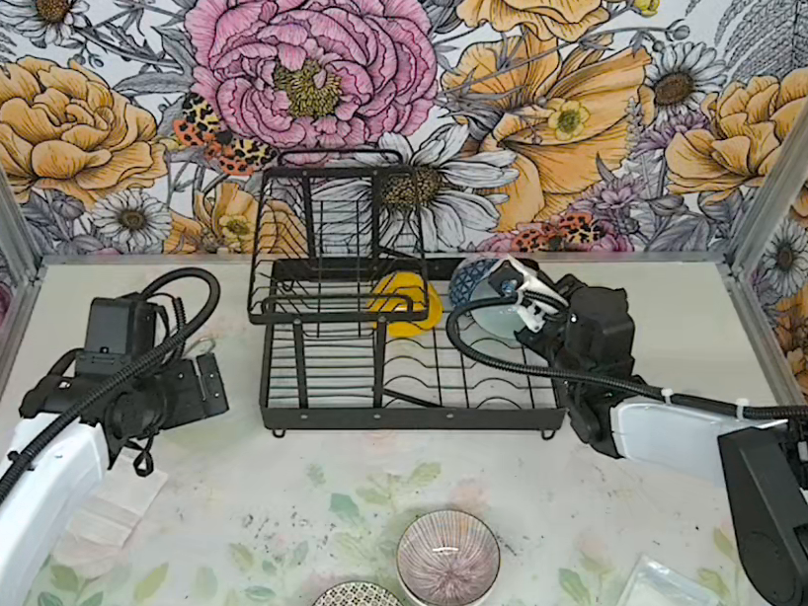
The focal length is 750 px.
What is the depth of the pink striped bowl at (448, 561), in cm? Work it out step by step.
Real span ≈ 11.6 cm
Endpoints: (411, 598), (485, 524)
Apparent span = √((485 − 411)² + (598 − 524)²) = 105 px
Depth = focal length × real span ÷ apparent span = 750 × 11.6 ÷ 105 = 82.9 cm
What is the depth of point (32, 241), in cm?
124.3
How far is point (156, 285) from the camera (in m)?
0.76
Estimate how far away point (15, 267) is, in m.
1.25
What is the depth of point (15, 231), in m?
1.20
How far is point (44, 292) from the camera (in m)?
1.20
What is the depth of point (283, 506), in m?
0.96
